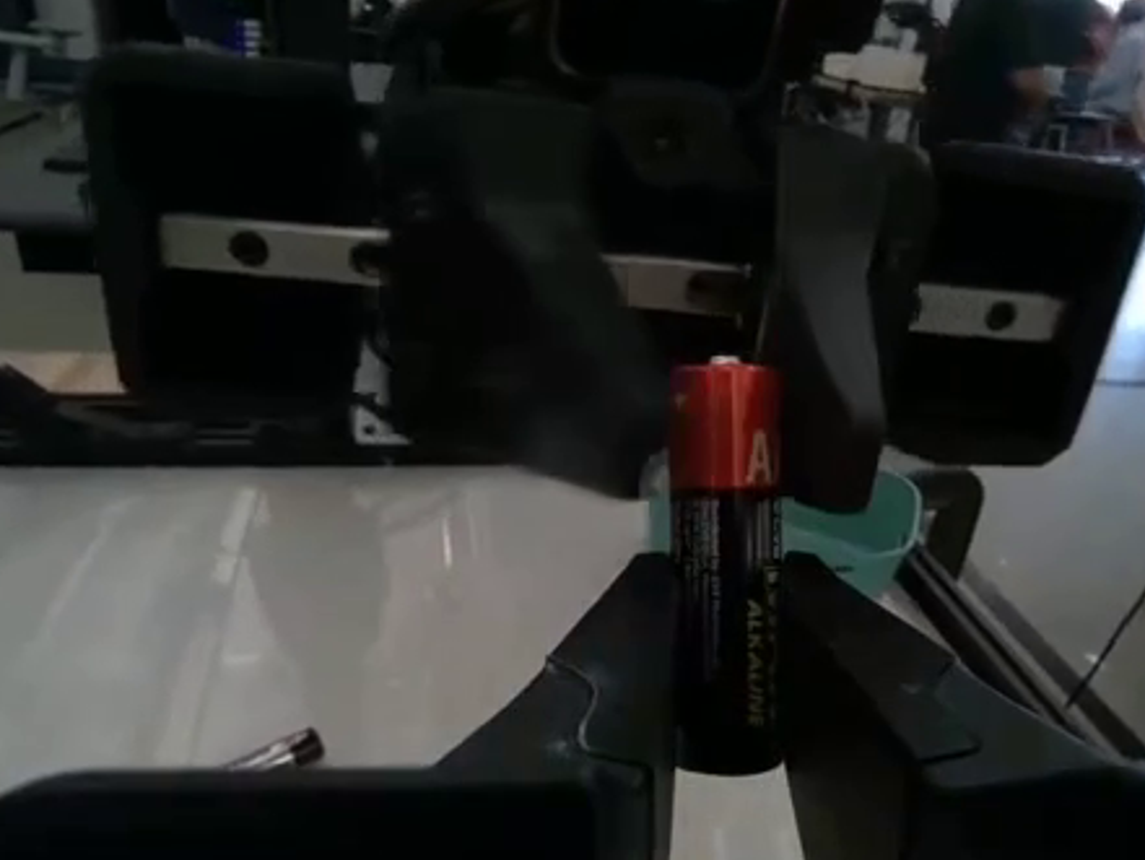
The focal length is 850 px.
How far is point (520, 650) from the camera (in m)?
0.428
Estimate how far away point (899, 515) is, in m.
0.490
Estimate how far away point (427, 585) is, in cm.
46.4
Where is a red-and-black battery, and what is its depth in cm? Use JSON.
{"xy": [725, 562], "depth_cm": 9.1}
